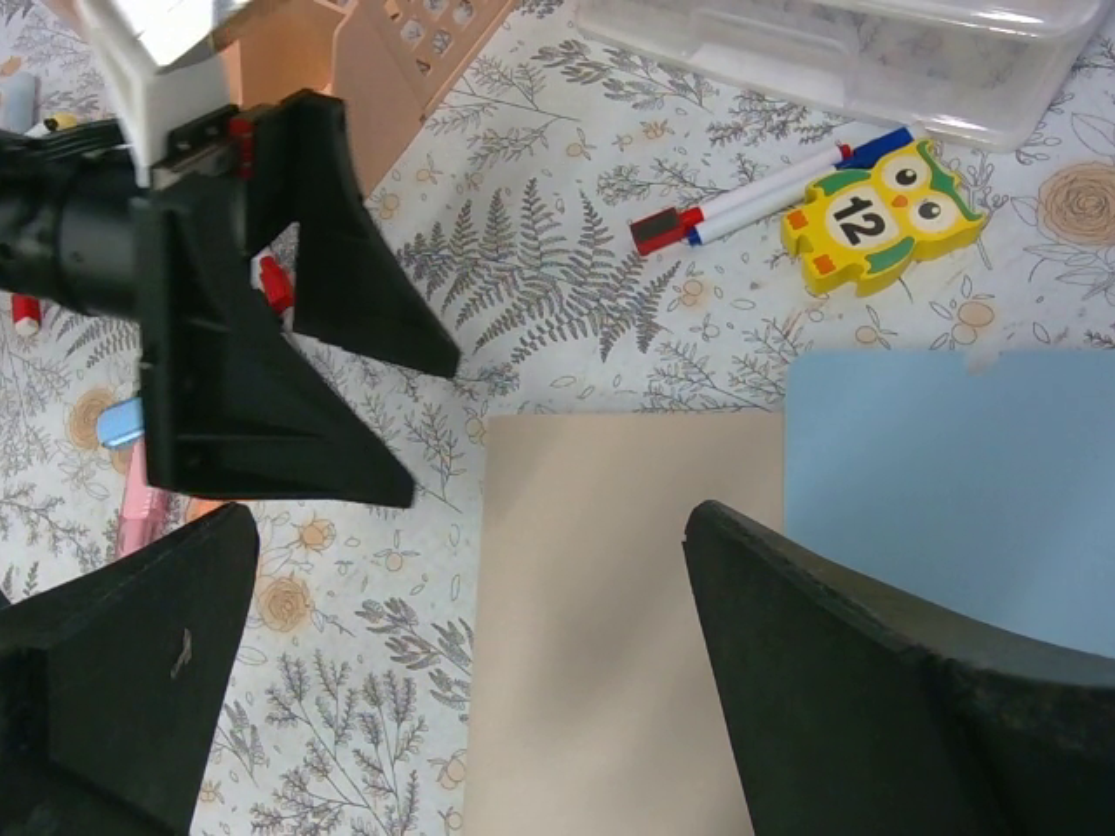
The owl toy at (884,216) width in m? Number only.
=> 0.070
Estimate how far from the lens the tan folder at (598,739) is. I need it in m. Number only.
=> 0.306
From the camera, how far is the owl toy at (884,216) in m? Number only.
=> 0.322
